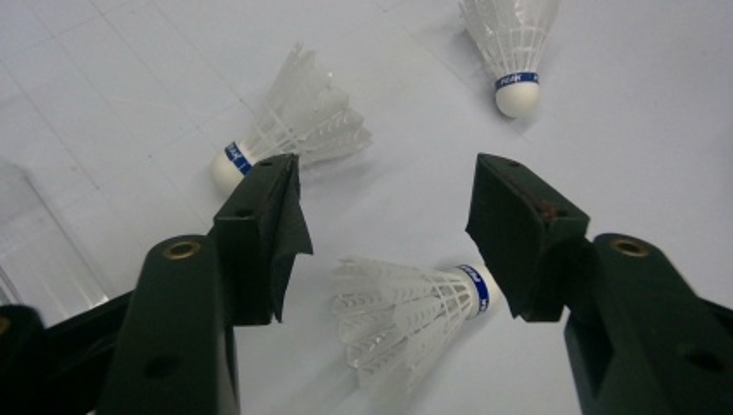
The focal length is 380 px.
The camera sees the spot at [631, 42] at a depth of 28 cm.
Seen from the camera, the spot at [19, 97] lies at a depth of 21 cm.
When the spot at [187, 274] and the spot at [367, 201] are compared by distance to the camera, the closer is the spot at [187, 274].
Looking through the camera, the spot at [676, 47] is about 29 cm away.
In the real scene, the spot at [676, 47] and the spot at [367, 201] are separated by 28 cm, point to point.
